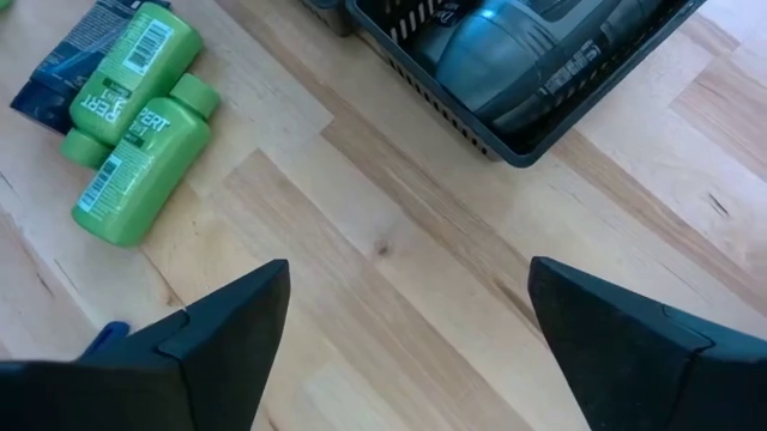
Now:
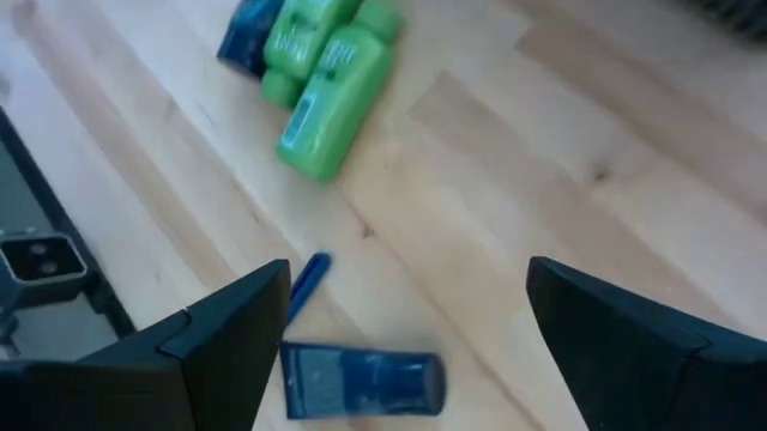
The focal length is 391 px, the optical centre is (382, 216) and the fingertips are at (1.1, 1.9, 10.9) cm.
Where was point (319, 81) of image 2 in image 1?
[127, 146]
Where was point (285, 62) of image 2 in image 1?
[94, 123]
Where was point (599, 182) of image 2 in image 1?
[382, 255]
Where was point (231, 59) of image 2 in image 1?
[26, 111]
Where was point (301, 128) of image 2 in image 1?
[101, 191]
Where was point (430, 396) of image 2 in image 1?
out of view
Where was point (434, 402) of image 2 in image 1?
out of view
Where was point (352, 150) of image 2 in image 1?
[163, 215]
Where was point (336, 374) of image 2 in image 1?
out of view
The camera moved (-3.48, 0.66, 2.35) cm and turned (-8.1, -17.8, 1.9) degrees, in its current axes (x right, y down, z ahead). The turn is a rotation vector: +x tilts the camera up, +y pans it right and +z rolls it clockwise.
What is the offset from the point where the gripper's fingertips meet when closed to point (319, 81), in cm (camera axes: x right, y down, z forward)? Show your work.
Match in image 1: (127, 146)
Lens distortion: small
Without the rotation = (127, 146) rotated by (8.1, 17.8, -1.9) degrees = (267, 106)
Disparity in x = 267 - 319 = -52 px
Pixels from centre = 267 - 382 = -115 px
Depth = (focal length * move right - pixels from centre * move ahead) / disparity = (391 * (-3.48) - (-115) * 2.35) / (-52) = (-1360.68 - (-270.25)) / (-52) = -1090.43 / (-52) = 21.0 cm
Right of the camera = (x - centre x) * depth / focal length = (319 - 382) * 21.0 / 391 = -3.4 cm
Down from the camera = (y - centre y) * depth / focal length = (81 - 216) * 21.0 / 391 = -7.3 cm
From the fingertips = (right, down, depth) - fingertips = (-3.4, -7.3, 21.0) - (1.1, 1.9, 10.9) = (-4.5, -9.2, 10.1) cm
Is that point where the fingertips would close? no
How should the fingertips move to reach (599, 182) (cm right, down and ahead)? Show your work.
Match in image 1: (382, 255)
Lens distortion: small
Without the rotation = (382, 255) rotated by (8.1, 17.8, -1.9) degrees = (508, 198)
Disparity in x = 508 - 599 = -91 px
Pixels from centre = 508 - 382 = 126 px
Depth = (focal length * move right - pixels from centre * move ahead) / disparity = (391 * (-3.48) - 126 * 2.35) / (-91) = (-1360.68 - 296.1) / (-91) = -1656.78 / (-91) = 18.2 cm
Right of the camera = (x - centre x) * depth / focal length = (599 - 382) * 18.2 / 391 = 10.1 cm
Down from the camera = (y - centre y) * depth / focal length = (182 - 216) * 18.2 / 391 = -1.6 cm
From the fingertips = (right, down, depth) - fingertips = (10.1, -1.6, 18.2) - (1.1, 1.9, 10.9) = (9.0, -3.5, 7.3) cm
Is that point where the fingertips would close? no
